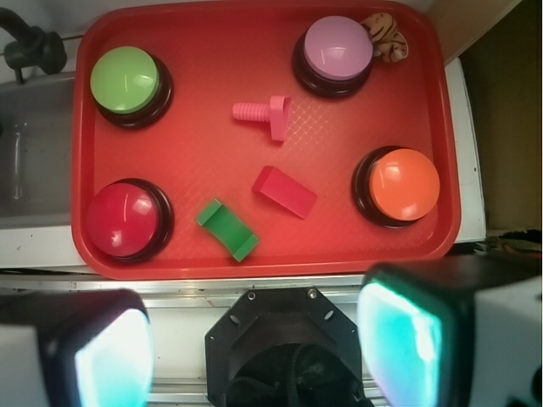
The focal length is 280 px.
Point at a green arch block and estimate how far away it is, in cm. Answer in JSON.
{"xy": [226, 230], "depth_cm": 28.7}
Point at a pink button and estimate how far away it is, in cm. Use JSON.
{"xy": [338, 50], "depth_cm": 27.7}
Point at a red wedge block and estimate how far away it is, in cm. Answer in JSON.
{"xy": [285, 192], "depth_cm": 29.1}
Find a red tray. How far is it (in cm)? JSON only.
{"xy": [93, 253], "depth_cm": 28.6}
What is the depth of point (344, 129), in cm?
30.5
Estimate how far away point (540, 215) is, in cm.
25.0
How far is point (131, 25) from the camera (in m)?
0.31
